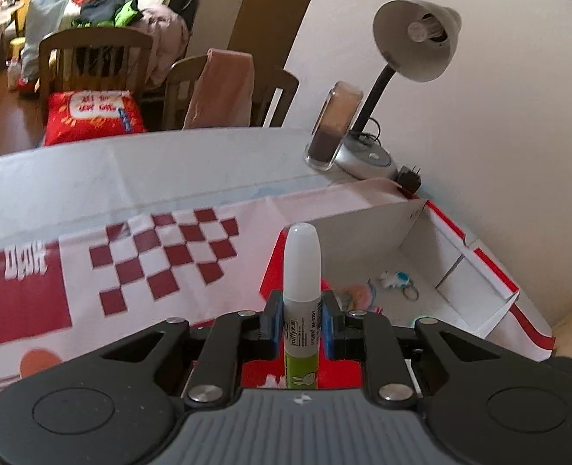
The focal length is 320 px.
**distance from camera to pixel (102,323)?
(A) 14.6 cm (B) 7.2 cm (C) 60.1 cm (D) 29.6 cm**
D

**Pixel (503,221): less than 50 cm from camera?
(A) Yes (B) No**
B

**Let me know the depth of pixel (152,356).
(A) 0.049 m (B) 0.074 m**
B

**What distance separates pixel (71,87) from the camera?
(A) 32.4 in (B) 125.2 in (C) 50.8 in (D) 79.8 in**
C

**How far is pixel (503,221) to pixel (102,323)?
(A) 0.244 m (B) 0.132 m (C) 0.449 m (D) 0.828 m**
D

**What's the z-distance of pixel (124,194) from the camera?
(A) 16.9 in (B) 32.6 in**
A

